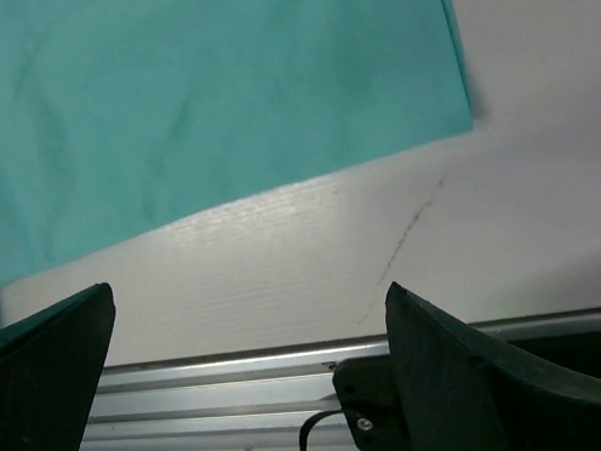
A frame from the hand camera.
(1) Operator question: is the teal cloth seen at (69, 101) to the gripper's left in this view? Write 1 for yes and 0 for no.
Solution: 1
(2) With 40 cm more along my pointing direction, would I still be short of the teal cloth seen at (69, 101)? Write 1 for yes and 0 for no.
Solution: 0
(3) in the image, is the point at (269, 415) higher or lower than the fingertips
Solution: lower
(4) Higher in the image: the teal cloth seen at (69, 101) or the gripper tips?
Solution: the teal cloth seen at (69, 101)
